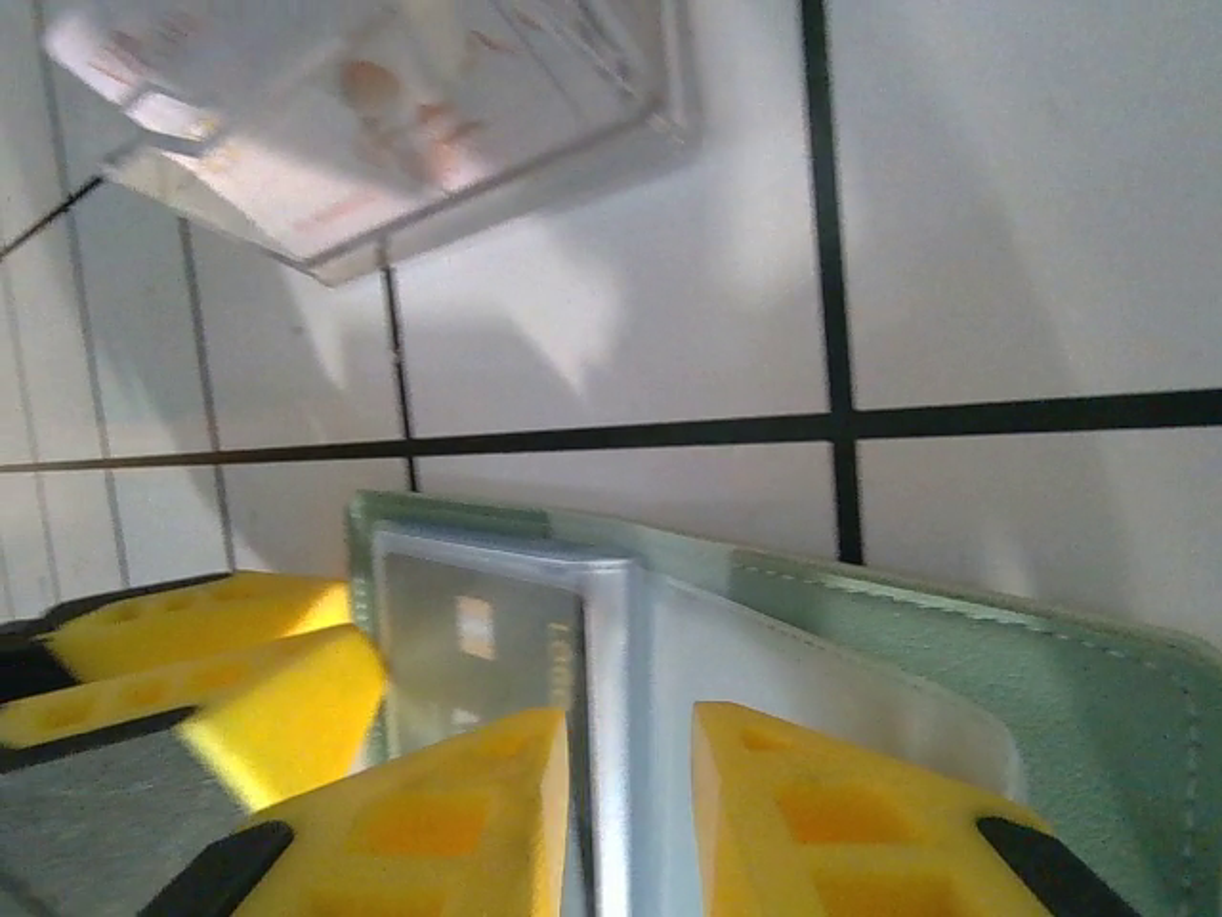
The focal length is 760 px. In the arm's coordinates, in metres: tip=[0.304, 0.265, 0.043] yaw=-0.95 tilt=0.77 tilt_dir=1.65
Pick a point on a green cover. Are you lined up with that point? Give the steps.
Green cover: pixel (1110, 705)
Going straight down, the gripper lands at: (748, 675)
Error right in the picture ≈ 0.046 m
Error up in the picture ≈ 0.006 m (as if seen from straight overhead; perspective puts the point's pixel below the landing spot)
Picture right, in the arm's axes = (cos(yaw), sin(yaw)) = (cos(-0.95), sin(-0.95)) = (0.582, -0.813)
Picture up, in the arm's axes = (-sin(yaw), cos(yaw)) = (0.813, 0.582)
Move = error right * picture right + error up * picture up = 0.046 * (0.582, -0.813) + 0.006 * (0.813, 0.582) = (0.032, -0.034) m
New position = tip + move = (0.304, 0.265) + (0.032, -0.034) = (0.336, 0.231) m
Distance to move = sqrt(0.032^2 + (-0.034)^2) = 0.047 m
Lined up (within 0.02 m)? 0.047 >= 0.02, so no
